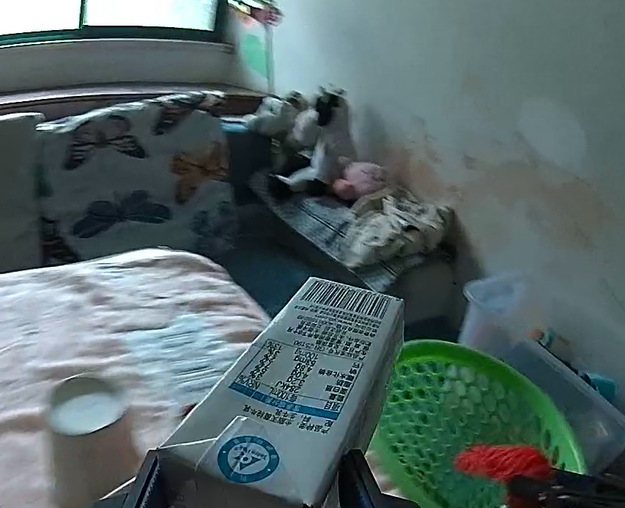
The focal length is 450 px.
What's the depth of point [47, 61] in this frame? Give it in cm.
149.6 cm
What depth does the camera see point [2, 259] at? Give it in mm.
916 mm
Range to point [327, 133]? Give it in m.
1.356 m
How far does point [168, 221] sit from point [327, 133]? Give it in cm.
54.3 cm
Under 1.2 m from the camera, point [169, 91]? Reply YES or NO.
NO
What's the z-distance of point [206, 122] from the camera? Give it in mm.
1247 mm
